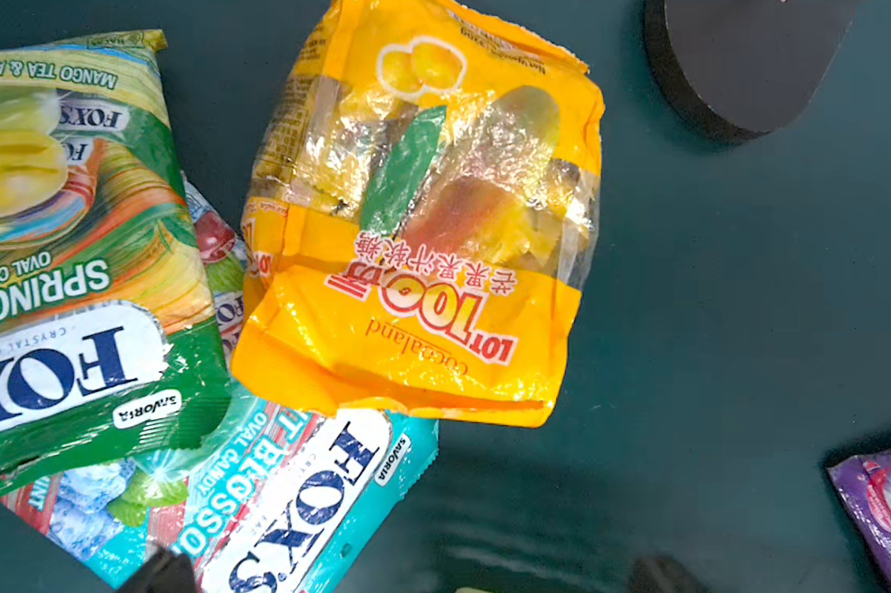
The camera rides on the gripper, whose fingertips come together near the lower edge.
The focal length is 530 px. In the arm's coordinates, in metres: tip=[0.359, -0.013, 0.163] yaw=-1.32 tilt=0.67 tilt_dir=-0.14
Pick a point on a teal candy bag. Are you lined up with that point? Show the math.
Teal candy bag: at (295, 524)
Where the gripper would land if lowered straight down: (321, 464)
Gap right in the picture ≈ -0.010 m
Gap up in the picture ≈ -0.022 m
Picture right, in the arm's axes = (cos(yaw), sin(yaw)) = (cos(-1.32), sin(-1.32)) = (0.248, -0.969)
Picture up, in the arm's axes = (-sin(yaw), cos(yaw)) = (0.969, 0.248)
Move = gap right · picture right + gap up · picture up = -0.010 · (0.248, -0.969) + (-0.022) · (0.969, 0.248) = (-0.024, 0.004) m
New position = tip + move = (0.359, -0.013) + (-0.024, 0.004) = (0.335, -0.009) m
Distance to move = √((-0.024)² + 0.004²) = 0.024 m
Lined up (within 0.02 m)? 0.024 ≥ 0.02, so no
